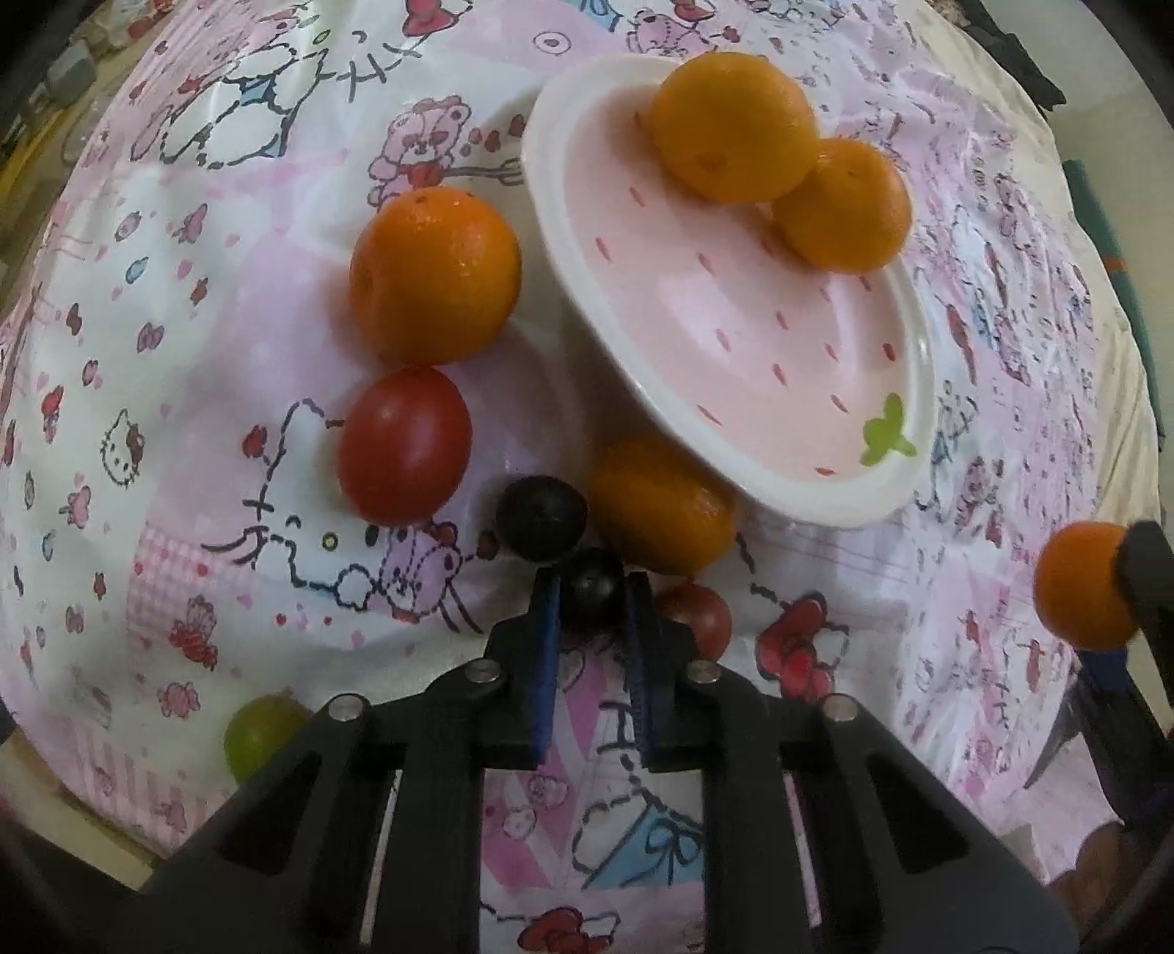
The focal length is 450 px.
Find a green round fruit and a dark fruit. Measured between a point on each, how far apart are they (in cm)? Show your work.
Green round fruit: pixel (263, 723), depth ≈ 7.5 cm
Dark fruit: pixel (540, 511), depth ≈ 11.3 cm
Difference in the image plane ≈ 8.4 cm
Depth difference = 11.3 − 7.5 = 3.8 cm
Straight-line distance = √(difference in the image plane² + depth difference²) = √(8.4² + 3.8²) = 9.2 cm
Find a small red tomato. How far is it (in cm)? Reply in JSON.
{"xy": [405, 445], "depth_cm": 9.3}
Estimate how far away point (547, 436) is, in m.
0.12
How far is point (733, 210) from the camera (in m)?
0.15
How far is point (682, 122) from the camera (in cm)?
11.5
